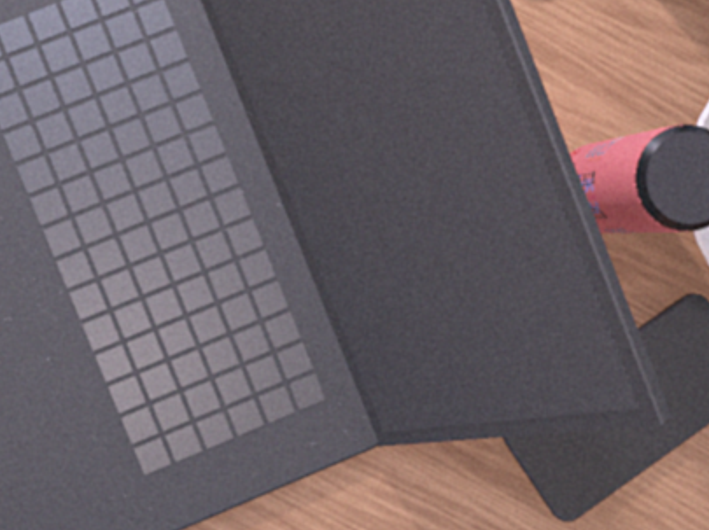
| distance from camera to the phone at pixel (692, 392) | 77.2 cm |
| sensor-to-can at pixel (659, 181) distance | 63.3 cm |
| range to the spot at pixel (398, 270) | 66.9 cm |
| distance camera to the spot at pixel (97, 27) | 70.6 cm |
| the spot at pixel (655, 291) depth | 77.5 cm |
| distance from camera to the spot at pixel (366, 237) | 67.9 cm |
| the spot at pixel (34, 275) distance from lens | 70.4 cm |
